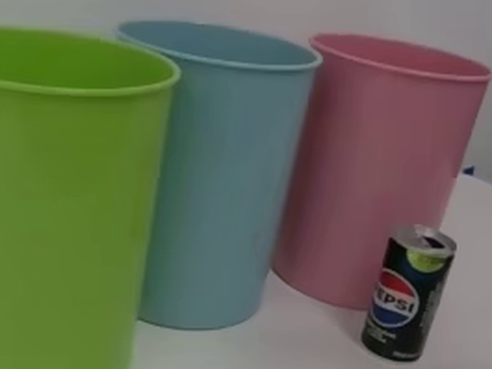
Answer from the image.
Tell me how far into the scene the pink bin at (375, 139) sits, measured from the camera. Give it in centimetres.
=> 58.4 centimetres
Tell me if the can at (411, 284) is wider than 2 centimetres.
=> Yes
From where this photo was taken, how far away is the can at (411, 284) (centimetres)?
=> 53.6 centimetres
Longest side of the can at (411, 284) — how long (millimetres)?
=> 105 millimetres
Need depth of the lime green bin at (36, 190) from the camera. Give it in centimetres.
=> 39.0 centimetres
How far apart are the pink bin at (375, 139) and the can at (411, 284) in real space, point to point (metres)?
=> 0.124 metres
